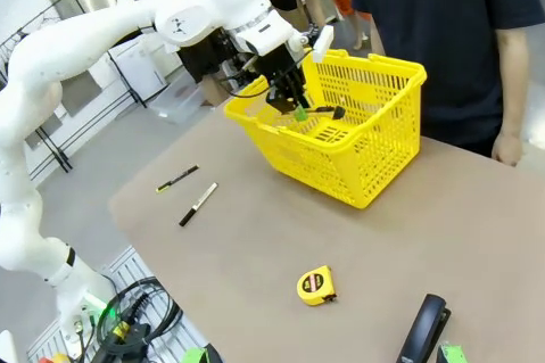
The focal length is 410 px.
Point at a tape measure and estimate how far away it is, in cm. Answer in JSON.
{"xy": [315, 290], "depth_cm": 65.8}
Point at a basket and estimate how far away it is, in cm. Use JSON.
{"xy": [348, 157], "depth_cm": 63.8}
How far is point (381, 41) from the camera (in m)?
0.97
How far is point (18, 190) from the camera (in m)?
0.74
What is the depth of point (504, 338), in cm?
52.3
